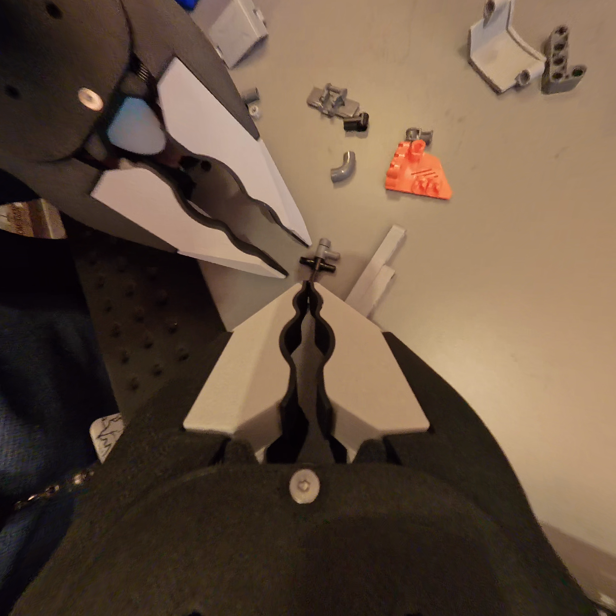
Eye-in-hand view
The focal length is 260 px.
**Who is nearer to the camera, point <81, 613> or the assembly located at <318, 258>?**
That would be point <81, 613>.

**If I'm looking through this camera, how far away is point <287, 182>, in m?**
I'd estimate 0.186 m.

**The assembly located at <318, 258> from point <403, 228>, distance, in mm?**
Roughly 54 mm in a straight line.

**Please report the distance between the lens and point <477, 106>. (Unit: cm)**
Somewhere near 15.2 cm.

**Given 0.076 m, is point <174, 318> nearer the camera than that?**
no

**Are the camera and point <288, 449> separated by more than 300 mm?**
no

